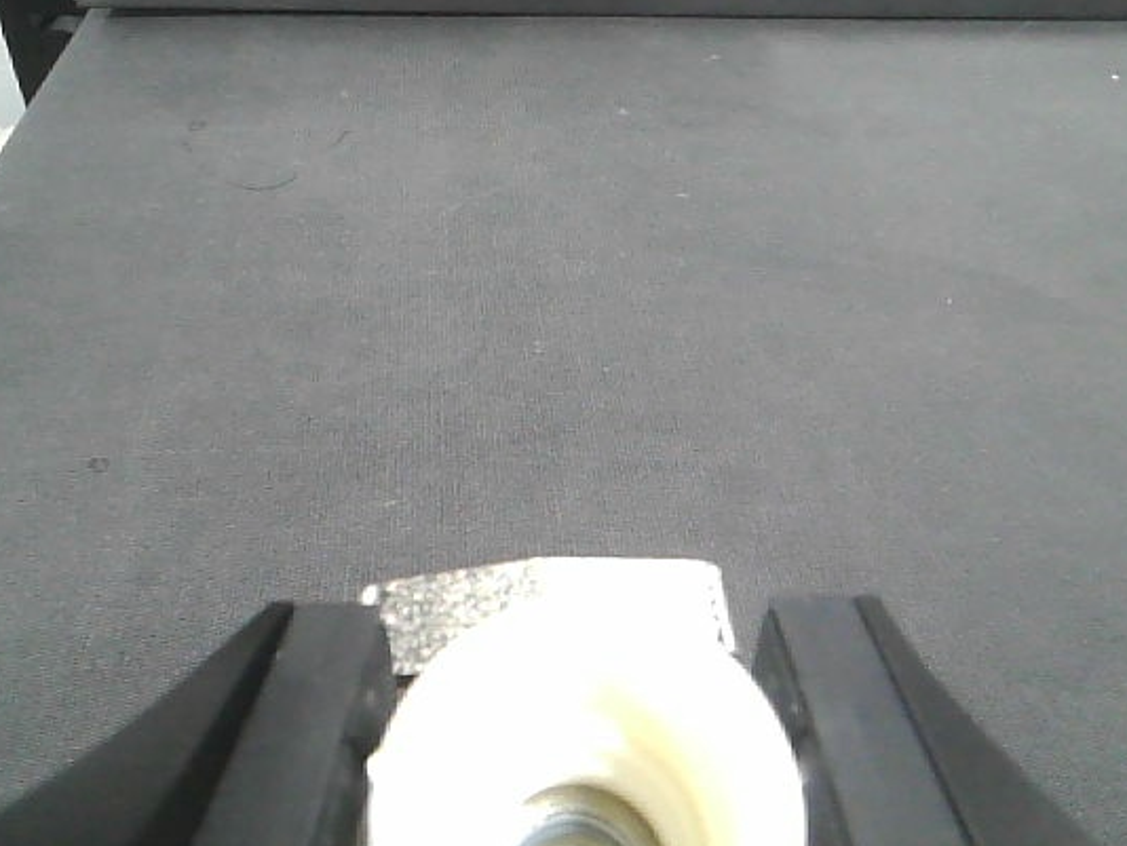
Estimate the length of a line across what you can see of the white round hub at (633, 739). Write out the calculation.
Actual span ≈ 3.7 cm
Endpoints: (383, 739), (788, 739)
Apparent span = 788 − 383 = 405 px
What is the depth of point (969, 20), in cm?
90.7
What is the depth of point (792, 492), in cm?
46.8
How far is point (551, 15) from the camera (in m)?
0.868
